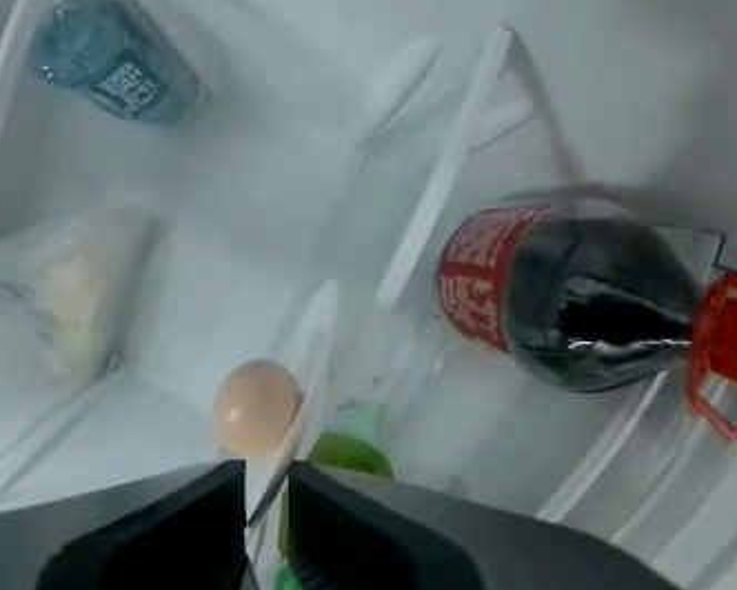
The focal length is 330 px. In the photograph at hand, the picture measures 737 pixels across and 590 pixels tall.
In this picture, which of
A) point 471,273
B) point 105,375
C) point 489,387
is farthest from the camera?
point 489,387

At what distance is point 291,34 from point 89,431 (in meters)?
0.414

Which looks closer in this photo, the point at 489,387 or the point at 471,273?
the point at 471,273

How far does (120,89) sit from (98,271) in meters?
0.181

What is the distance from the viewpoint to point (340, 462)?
12.62 inches

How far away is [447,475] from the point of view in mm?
479

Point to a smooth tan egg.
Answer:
[258,402]

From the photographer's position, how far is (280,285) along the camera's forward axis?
406mm

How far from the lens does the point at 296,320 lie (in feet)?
1.354

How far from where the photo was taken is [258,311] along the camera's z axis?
1.337ft

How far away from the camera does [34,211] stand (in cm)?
29.6

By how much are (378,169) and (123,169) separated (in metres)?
0.310

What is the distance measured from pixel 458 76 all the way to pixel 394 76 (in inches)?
1.78

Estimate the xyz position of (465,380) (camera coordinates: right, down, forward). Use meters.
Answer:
(0.128, 0.109, 0.444)

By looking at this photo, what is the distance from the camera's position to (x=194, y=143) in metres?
0.340

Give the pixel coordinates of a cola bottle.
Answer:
[591,302]

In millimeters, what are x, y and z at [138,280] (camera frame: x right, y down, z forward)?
(-285, -21, 357)

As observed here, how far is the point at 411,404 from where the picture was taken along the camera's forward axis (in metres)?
0.443

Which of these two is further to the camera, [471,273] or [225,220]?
[225,220]
